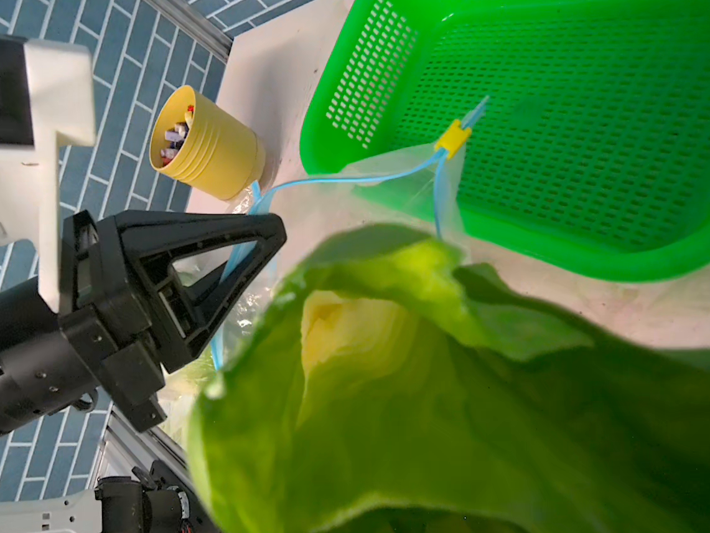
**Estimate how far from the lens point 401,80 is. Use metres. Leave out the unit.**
0.528

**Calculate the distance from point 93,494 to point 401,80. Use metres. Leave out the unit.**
0.605

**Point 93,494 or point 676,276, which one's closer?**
point 676,276

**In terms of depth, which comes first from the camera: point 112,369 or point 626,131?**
point 112,369

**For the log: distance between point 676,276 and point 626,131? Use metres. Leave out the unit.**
0.167

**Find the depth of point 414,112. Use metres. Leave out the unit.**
0.517

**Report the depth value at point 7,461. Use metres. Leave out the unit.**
0.615

